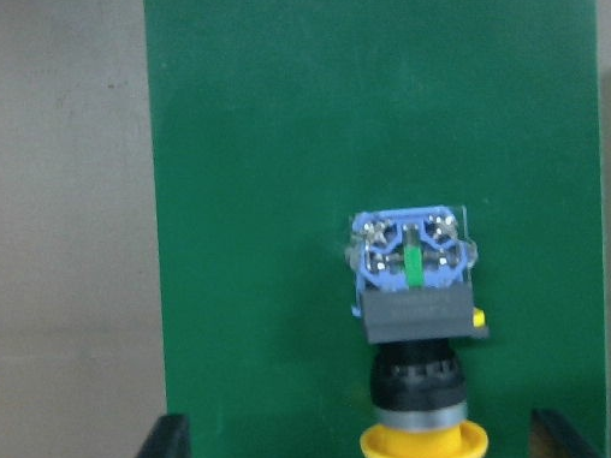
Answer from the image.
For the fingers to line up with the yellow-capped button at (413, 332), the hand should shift 1.7 centimeters to the right.
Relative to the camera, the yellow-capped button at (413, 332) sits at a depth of 16.5 centimeters.
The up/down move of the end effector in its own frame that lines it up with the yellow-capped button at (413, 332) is 2.6 centimeters up.
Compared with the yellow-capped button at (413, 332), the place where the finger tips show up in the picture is lower.
